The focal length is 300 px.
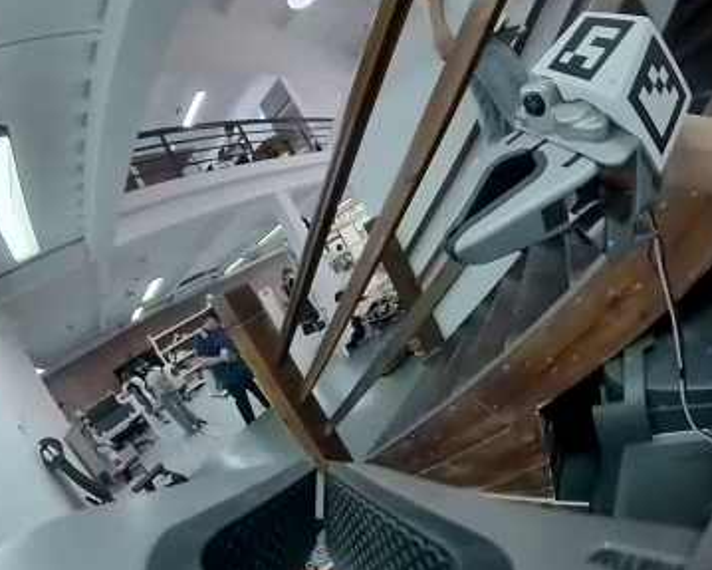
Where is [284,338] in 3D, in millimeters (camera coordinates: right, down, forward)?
(-291, 218, 1179)

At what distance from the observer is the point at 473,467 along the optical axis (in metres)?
1.014

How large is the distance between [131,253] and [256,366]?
3.471 metres

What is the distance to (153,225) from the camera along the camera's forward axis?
2707 mm

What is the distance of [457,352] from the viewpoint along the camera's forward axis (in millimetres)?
1593

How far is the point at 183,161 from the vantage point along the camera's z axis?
348.0cm

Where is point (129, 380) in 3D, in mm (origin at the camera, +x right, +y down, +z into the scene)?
(-4325, 1765, 4582)

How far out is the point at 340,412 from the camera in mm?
1182

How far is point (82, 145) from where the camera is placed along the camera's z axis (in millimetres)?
1343

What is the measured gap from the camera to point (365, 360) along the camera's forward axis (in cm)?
333.3

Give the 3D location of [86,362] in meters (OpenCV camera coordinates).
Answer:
(-5.197, 1.392, 4.297)

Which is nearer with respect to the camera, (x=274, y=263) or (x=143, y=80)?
(x=143, y=80)

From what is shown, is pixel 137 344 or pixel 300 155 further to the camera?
pixel 137 344

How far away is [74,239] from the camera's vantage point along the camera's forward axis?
6.973 feet

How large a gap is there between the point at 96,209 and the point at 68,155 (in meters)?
0.473

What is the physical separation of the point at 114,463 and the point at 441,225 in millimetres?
3006

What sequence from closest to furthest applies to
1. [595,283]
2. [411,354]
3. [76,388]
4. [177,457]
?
[595,283], [411,354], [177,457], [76,388]

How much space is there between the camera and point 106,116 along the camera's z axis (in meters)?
1.079

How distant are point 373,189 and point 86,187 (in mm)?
2137

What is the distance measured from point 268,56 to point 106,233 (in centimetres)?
486.4

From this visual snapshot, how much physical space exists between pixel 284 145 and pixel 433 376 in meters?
4.769

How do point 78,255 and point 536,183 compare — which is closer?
point 536,183

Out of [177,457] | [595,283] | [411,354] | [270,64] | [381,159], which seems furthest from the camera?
[270,64]
